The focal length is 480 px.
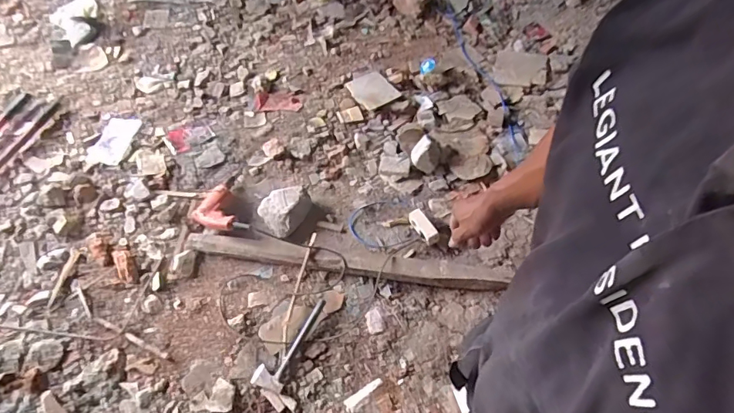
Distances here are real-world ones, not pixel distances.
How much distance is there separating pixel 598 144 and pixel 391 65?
69.08 inches

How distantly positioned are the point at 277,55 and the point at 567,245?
181.4 centimetres

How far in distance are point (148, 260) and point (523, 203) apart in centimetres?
121.7

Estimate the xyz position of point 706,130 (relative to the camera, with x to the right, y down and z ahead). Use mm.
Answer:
(147, -33, 209)

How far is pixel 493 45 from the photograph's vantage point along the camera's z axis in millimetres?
2035

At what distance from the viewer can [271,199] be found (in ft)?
5.043

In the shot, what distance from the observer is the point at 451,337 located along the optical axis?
1.340 meters

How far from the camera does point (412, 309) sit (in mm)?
1385

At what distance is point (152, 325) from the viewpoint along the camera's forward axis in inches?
53.66

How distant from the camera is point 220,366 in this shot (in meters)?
1.305

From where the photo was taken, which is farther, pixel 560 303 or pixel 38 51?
pixel 38 51

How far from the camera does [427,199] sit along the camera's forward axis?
1.608 m

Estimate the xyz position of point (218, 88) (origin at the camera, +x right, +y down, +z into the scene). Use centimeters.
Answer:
(-56.7, -45.2, 184.7)

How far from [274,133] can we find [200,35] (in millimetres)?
623

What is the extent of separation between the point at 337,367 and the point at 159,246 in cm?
66.7

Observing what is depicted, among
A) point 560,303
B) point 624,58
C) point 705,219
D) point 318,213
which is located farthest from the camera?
point 318,213

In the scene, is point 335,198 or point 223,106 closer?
point 335,198

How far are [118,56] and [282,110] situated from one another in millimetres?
738

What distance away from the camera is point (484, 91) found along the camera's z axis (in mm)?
1893

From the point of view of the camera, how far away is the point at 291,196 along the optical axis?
1529mm

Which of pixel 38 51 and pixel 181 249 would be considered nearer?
pixel 181 249

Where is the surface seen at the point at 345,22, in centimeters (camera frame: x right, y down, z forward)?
(-9.3, -78.1, 205.3)

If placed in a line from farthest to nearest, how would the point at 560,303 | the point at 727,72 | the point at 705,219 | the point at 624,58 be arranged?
1. the point at 560,303
2. the point at 624,58
3. the point at 727,72
4. the point at 705,219
